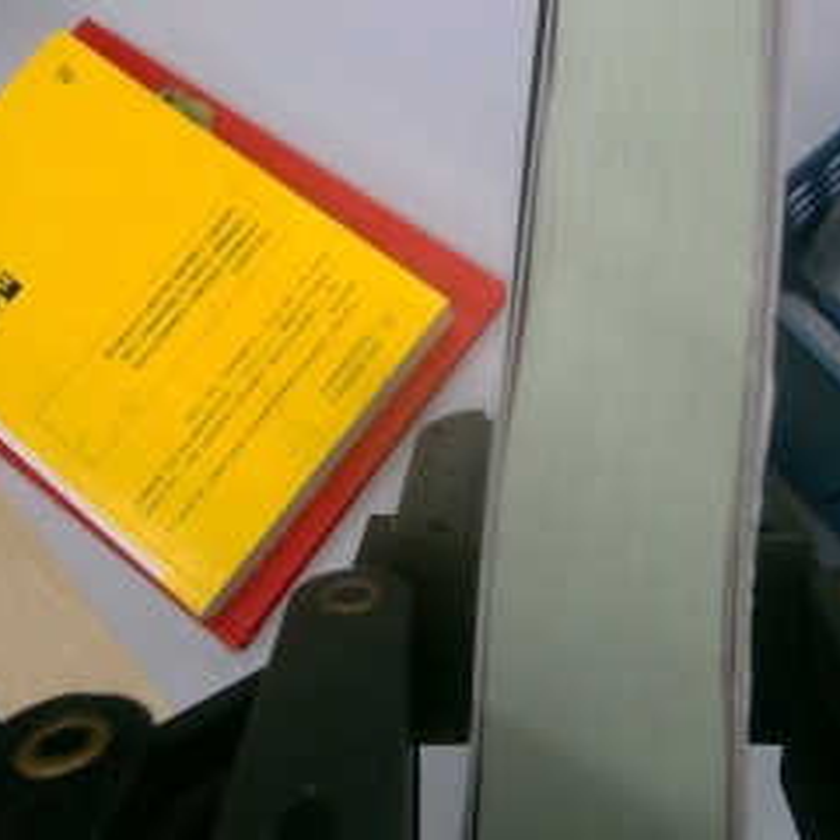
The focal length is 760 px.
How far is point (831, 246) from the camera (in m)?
0.273
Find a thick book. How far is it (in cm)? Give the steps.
Position in the image: (124, 285)
Edges: (29, 470), (285, 150)
Apparent size = √((285 − 29)² + (470 − 150)²) = 410 px
Actual size ≈ 16.5 cm
Depth = focal length × actual size ÷ apparent size = 760 × 16.5 ÷ 410 = 30.6 cm
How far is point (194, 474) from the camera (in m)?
0.280
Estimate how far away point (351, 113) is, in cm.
34.0
